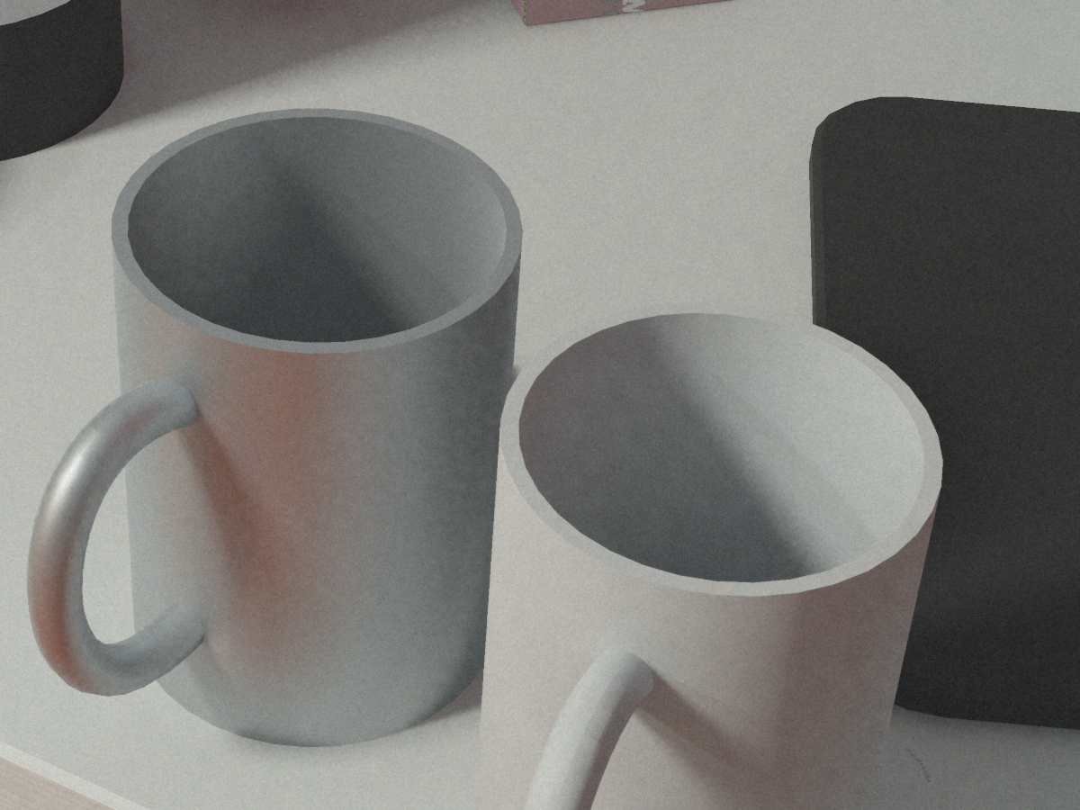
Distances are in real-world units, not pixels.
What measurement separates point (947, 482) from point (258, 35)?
0.816ft

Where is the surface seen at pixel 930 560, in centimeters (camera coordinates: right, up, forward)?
(8.4, -3.3, 55.3)

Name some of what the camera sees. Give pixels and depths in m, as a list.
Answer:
- mug (295, 451): 0.464 m

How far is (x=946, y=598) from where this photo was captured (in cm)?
54.4

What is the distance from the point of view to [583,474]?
18.23 inches

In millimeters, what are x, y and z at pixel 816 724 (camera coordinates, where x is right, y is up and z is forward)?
(45, -52, 420)

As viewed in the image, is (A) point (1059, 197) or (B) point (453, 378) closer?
(B) point (453, 378)

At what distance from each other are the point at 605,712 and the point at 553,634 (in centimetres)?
2.4

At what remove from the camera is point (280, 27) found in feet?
2.347

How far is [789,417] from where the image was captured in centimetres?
45.8

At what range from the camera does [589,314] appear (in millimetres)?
626

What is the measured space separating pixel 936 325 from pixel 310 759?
19.5 centimetres

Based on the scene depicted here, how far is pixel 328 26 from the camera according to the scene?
717mm

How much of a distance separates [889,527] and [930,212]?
0.219 metres

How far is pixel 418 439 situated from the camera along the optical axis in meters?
0.470

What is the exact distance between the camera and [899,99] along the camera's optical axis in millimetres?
688

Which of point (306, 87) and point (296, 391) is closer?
point (296, 391)

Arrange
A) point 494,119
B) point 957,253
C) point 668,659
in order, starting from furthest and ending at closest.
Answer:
1. point 494,119
2. point 957,253
3. point 668,659
